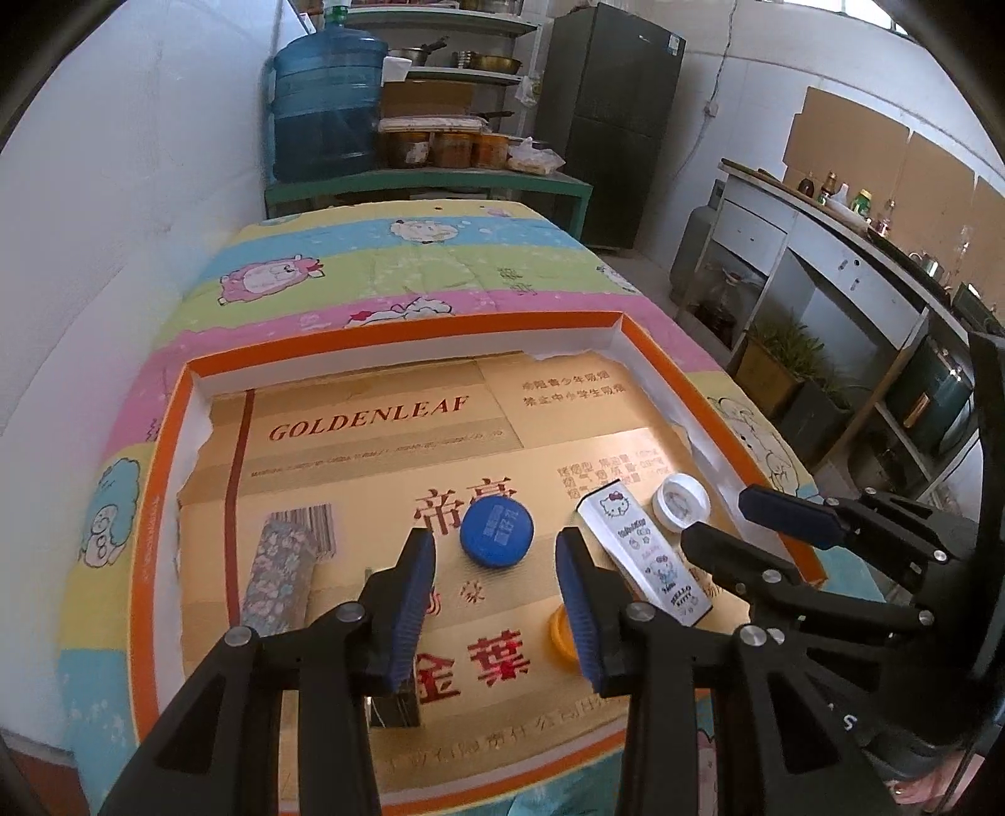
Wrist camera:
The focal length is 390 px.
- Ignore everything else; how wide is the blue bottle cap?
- 2.9cm
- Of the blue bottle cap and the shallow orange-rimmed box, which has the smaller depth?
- the blue bottle cap
